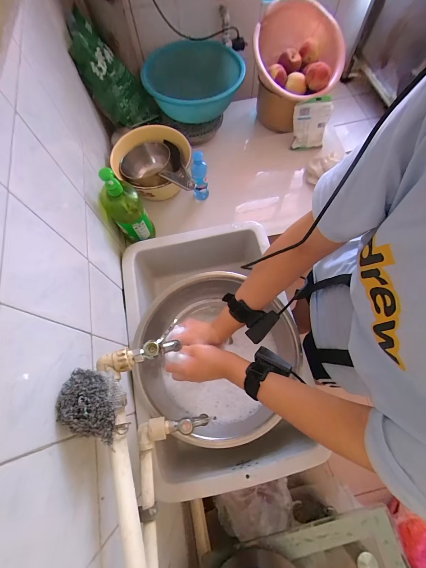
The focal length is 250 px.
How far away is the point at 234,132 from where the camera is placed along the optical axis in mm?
1026

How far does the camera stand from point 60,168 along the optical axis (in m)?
0.468

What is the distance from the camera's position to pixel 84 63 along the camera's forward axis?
2.222ft

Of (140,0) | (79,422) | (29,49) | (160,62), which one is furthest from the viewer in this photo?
(160,62)

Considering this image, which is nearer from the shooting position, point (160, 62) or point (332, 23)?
point (332, 23)

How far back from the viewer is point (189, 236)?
28.05 inches

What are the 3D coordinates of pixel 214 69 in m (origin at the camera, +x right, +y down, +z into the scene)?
(0.006, -0.758, 0.888)

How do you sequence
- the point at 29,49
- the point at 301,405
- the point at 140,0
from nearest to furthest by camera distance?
the point at 301,405
the point at 29,49
the point at 140,0

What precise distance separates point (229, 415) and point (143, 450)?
238 millimetres

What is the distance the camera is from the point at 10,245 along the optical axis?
305 mm

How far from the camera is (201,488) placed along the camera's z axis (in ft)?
1.720

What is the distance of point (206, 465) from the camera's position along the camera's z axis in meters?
0.556

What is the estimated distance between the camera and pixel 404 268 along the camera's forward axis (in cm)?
26.1

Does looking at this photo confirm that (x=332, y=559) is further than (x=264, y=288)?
Yes

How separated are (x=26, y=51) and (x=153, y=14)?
62.6 centimetres

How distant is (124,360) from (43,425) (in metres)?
0.122

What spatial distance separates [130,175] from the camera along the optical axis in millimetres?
821

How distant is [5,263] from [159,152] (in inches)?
25.94

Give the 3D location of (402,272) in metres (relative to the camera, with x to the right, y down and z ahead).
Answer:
(0.199, -0.012, 0.264)

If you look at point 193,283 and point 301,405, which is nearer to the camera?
point 301,405

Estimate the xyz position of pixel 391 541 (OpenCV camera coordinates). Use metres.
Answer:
(0.473, 0.681, 0.666)

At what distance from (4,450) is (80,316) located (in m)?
0.214

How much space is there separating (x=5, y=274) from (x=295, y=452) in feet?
2.044
